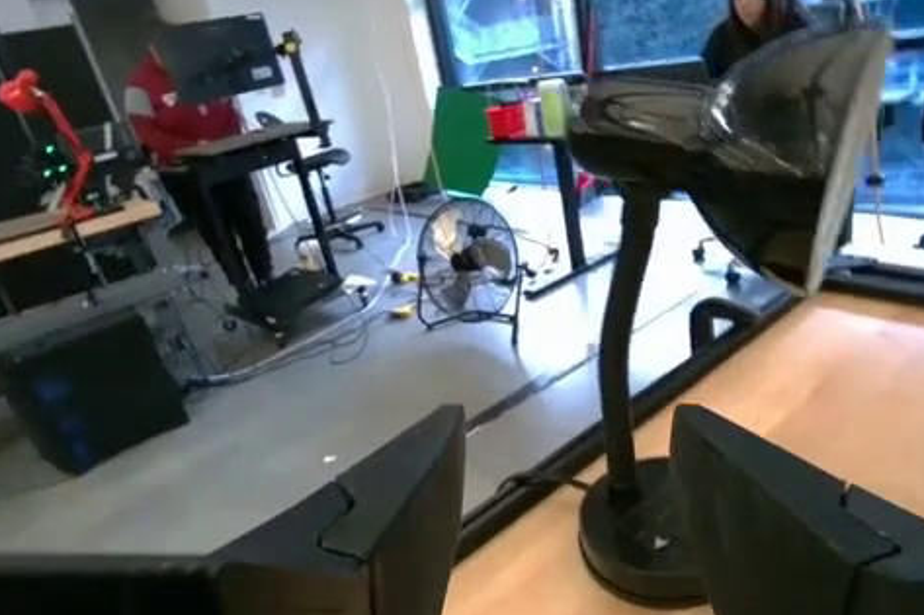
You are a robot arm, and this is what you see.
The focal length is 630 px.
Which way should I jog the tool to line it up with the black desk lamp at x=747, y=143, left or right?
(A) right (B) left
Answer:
(A)
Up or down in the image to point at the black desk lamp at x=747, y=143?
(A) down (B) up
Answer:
(B)
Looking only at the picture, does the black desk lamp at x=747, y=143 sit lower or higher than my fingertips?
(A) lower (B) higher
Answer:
(B)
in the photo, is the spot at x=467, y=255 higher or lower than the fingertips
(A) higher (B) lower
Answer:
(A)
